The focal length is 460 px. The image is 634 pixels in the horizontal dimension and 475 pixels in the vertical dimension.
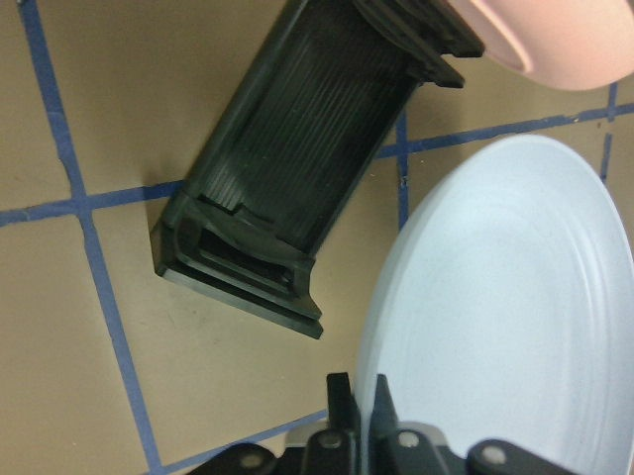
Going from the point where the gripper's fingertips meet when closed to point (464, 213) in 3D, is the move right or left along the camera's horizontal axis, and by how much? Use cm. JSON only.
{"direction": "right", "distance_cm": 4.4}

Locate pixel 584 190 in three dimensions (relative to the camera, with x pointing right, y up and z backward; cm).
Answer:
(11.6, 2.0, -20.1)

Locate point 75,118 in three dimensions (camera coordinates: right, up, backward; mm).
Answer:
(-153, 74, -285)

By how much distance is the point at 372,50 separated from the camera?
0.327m

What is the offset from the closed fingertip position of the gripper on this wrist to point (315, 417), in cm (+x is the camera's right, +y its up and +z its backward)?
(-1.7, -11.2, -27.2)

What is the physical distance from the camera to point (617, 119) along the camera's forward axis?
1.529 ft

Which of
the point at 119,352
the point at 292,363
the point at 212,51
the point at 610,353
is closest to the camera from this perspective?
the point at 610,353

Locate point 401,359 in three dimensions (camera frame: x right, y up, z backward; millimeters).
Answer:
(31, -47, -174)

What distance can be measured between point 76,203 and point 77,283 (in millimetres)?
57

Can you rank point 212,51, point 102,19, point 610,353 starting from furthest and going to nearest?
1. point 212,51
2. point 102,19
3. point 610,353

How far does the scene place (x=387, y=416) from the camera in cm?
12.8

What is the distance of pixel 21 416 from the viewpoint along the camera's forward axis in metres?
0.328

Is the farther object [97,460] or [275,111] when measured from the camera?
[97,460]

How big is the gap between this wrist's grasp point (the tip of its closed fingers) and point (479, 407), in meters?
0.083

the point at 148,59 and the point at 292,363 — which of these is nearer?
the point at 148,59

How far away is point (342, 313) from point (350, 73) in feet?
0.662

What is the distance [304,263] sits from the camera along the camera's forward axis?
13.69 inches

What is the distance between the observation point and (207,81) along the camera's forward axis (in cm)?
30.6

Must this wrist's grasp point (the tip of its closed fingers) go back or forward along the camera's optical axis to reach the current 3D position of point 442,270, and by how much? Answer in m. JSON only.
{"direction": "forward", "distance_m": 0.022}

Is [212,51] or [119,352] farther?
[119,352]

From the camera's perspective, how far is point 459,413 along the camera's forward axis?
20.3 centimetres

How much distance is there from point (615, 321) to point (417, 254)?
0.140m

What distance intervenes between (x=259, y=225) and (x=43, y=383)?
0.628 ft

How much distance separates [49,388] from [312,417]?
0.222 m

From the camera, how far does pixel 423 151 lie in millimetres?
388

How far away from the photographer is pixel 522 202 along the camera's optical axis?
194mm

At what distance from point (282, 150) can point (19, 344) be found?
8.86 inches
